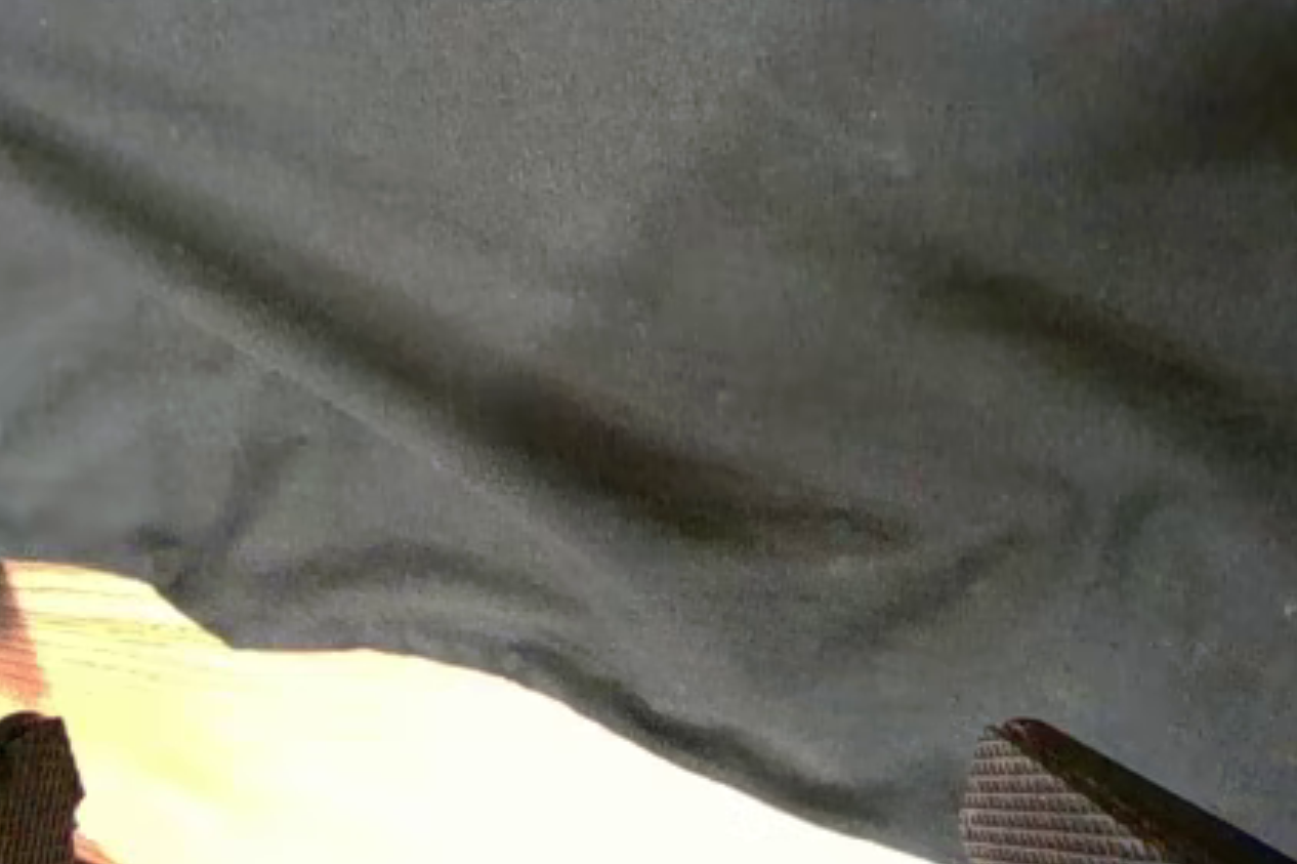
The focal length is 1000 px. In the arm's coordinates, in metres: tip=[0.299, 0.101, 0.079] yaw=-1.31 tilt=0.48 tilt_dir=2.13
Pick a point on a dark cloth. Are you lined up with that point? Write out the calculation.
Dark cloth: pixel (729, 290)
Spot straight below the gripper: (767, 358)
Offset right in the image ≈ -0.008 m
Offset up in the image ≈ 0.010 m
Image right, in the arm's axes = (cos(yaw), sin(yaw)) = (cos(-1.31), sin(-1.31)) = (0.258, -0.966)
Image up, in the arm's axes = (-sin(yaw), cos(yaw)) = (0.966, 0.258)
Move = offset right × image right + offset up × image up = -0.008 × (0.258, -0.966) + 0.010 × (0.966, 0.258) = (0.008, 0.010) m
Target = tip + move = (0.299, 0.101) + (0.008, 0.010) = (0.307, 0.111) m
Distance to move = √(0.008² + 0.010²) = 0.013 m
Lined up (within 0.02 m)? 0.013 < 0.02, so yes
